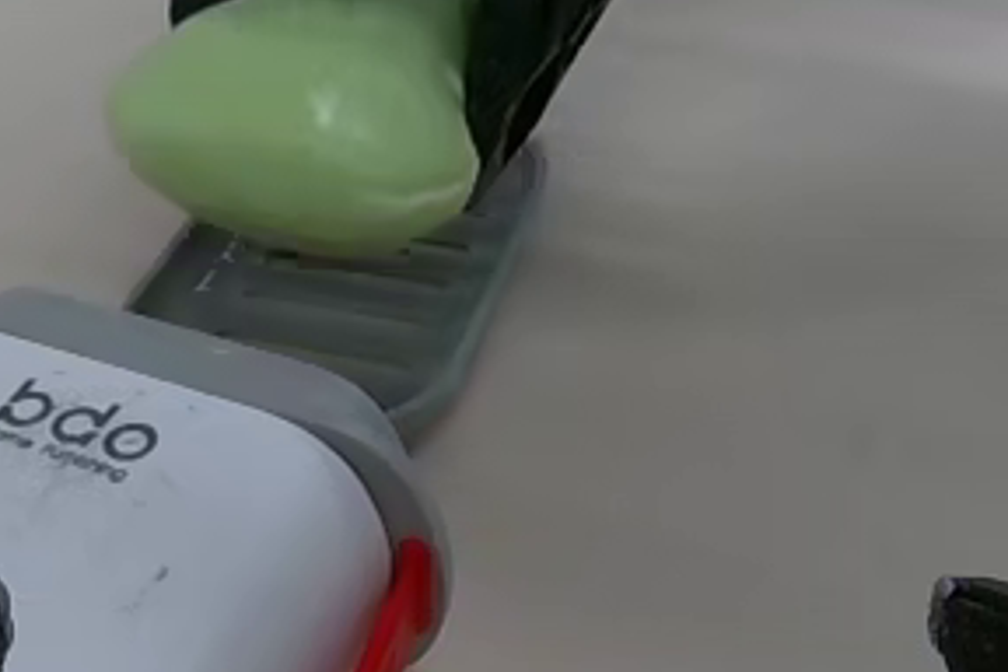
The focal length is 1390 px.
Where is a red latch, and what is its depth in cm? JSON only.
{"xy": [404, 617], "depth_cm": 15.7}
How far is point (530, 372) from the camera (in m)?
0.226
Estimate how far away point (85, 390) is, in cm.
15.7
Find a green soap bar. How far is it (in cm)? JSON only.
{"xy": [295, 113], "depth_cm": 19.6}
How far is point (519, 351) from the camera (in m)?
0.229
